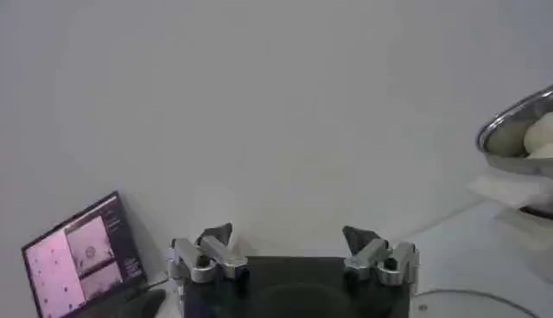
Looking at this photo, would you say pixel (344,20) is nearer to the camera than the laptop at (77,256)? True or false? True
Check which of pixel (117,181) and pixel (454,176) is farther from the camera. Pixel (117,181)
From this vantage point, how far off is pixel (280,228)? 73.4 centimetres
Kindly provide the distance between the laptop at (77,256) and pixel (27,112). 42.4 centimetres
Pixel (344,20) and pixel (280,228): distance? 51.1 centimetres
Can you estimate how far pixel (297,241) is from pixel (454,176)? 39.8 centimetres
